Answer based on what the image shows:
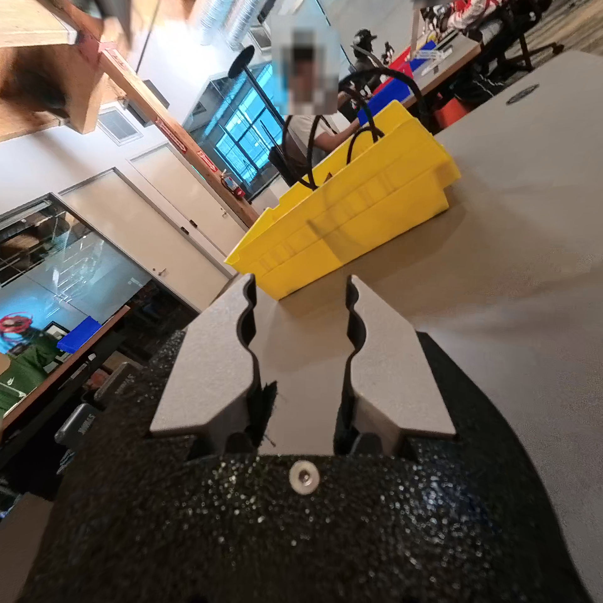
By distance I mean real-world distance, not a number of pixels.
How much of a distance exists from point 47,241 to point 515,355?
4436 mm

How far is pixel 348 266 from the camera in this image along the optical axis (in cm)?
33.4

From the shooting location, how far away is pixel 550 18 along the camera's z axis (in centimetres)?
299.3

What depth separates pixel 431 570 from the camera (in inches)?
1.54

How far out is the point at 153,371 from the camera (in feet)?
0.249

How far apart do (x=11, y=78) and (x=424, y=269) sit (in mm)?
5051

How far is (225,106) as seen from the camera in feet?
15.698

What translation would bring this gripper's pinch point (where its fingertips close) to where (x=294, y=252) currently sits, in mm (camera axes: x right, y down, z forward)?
(-10, -49, 184)

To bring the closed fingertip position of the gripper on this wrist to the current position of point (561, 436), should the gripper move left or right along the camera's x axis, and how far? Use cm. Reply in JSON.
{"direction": "right", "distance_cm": 10.6}

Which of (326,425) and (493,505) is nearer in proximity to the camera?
(493,505)

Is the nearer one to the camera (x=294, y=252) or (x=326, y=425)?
(x=326, y=425)

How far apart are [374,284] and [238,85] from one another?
6040 millimetres

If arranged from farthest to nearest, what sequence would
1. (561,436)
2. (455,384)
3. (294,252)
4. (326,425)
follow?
(294,252), (326,425), (561,436), (455,384)

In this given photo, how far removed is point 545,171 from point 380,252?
0.152m

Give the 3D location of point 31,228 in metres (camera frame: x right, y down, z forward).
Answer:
(-3.221, -0.868, 3.019)

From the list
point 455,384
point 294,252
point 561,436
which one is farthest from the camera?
point 294,252

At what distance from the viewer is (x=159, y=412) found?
0.065m

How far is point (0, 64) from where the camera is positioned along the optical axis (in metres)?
2.713

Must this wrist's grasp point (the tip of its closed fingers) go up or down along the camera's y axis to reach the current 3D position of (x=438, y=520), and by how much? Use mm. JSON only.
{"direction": "down", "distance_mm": 54}

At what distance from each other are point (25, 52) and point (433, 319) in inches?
194.92

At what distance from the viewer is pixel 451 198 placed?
284 millimetres

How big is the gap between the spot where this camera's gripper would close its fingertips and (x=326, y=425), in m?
0.111

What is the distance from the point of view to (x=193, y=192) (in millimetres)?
4694

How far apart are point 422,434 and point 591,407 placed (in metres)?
0.099

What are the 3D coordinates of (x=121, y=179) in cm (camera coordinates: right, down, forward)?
(-274.8, -185.9, 385.4)

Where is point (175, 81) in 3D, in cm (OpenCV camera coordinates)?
(-199.2, -348.3, 400.6)
